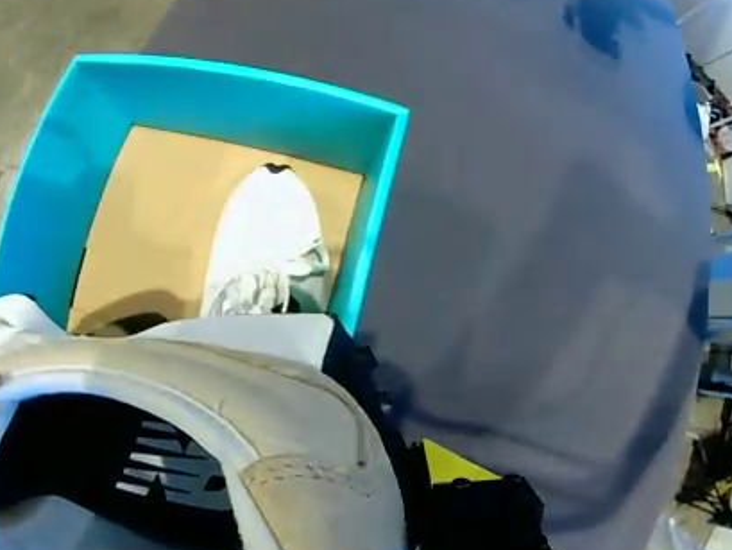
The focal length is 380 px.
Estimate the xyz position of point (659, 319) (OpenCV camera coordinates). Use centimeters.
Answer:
(44.9, 6.2, 45.0)

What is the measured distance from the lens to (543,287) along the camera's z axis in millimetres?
416

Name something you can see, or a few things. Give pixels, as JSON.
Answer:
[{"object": "white shoe", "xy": [297, 477]}]

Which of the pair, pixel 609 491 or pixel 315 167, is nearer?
pixel 315 167

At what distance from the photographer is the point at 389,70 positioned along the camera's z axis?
411mm

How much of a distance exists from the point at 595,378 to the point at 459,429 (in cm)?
20.6

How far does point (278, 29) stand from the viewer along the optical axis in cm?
39.4

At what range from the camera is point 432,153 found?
0.41m

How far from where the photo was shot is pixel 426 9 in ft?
1.42

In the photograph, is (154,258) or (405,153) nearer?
(154,258)

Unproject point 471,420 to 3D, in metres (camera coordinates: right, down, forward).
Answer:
(0.116, 0.160, 0.385)

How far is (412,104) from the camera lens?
1.347 ft

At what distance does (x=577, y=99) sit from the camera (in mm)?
460

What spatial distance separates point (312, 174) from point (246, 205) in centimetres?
10.2

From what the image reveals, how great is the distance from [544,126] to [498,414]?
0.38 meters

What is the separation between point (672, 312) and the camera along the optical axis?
45.7 cm

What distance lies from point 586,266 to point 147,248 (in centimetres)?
51.4

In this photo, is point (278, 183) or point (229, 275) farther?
point (278, 183)
